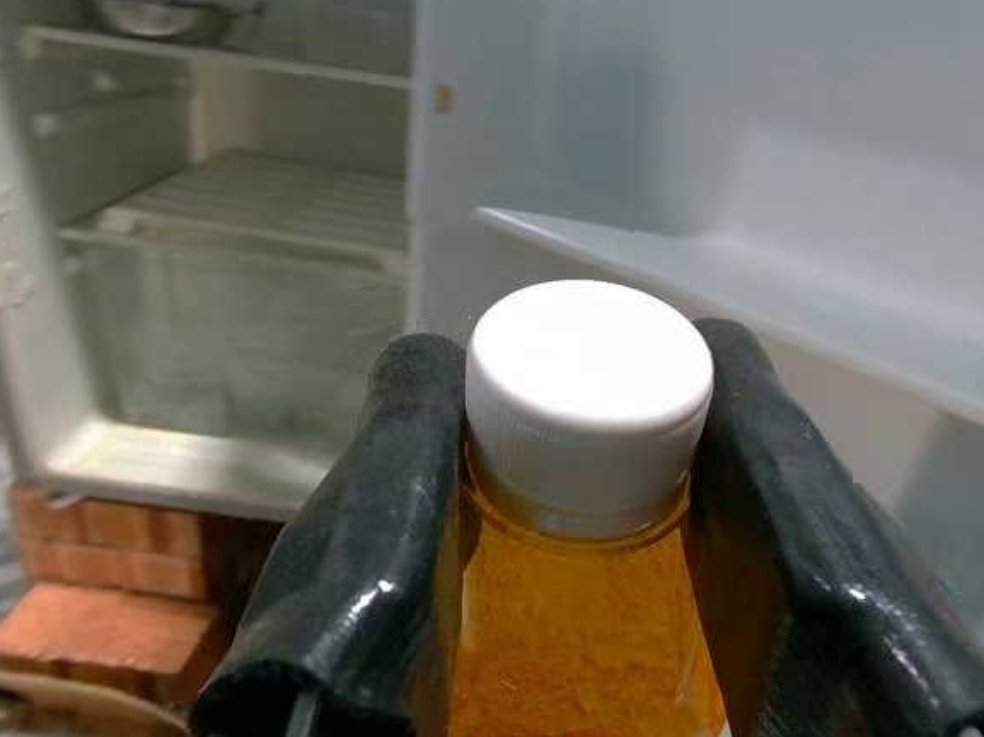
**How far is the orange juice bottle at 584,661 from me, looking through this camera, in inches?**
3.6

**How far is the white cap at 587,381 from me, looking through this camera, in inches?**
2.8

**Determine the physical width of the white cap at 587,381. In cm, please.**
2.6

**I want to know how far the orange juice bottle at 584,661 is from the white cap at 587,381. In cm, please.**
4.2

